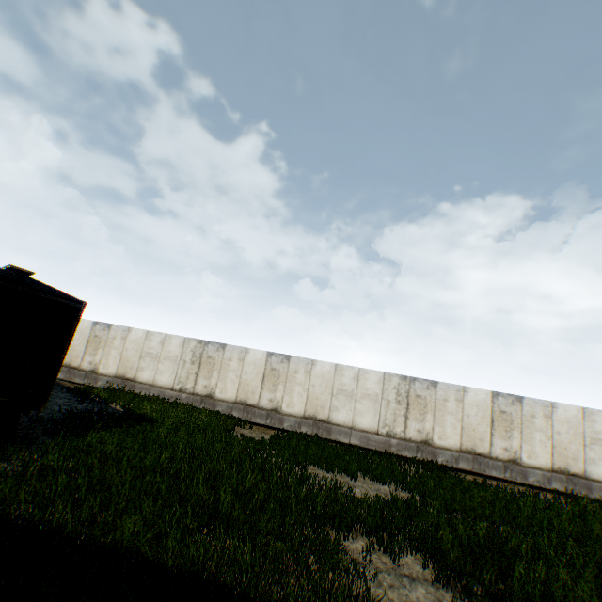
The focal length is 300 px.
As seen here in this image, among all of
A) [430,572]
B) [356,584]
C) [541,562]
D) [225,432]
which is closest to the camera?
[356,584]

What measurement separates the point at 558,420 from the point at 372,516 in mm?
11567

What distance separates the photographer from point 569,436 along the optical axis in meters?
13.2

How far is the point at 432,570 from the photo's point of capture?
5.89 metres

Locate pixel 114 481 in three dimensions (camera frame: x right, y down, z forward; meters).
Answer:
(-3.99, 3.85, 6.43)

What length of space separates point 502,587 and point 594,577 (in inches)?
119

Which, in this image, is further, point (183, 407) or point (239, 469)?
point (183, 407)

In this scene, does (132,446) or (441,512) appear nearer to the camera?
(441,512)

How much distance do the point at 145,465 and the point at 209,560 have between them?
11.7 feet

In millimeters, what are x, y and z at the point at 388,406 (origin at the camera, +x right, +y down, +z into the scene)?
(4269, 5136, 14609)

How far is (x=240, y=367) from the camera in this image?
16.2 meters

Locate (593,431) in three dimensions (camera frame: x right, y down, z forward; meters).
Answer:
(12.74, 5.68, 13.13)

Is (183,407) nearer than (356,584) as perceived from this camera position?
No

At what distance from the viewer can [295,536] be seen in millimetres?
5934

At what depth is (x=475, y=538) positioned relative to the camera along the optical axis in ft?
20.7

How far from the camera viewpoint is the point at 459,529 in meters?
7.13

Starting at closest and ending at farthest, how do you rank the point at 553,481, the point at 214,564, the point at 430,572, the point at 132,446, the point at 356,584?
the point at 214,564, the point at 356,584, the point at 430,572, the point at 132,446, the point at 553,481

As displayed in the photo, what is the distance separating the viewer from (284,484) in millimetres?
8164

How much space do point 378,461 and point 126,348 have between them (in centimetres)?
1475

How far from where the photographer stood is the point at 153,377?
16.8m

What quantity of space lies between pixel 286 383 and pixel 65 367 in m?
13.3

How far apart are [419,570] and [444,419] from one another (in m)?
9.42

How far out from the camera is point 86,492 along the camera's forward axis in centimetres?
583
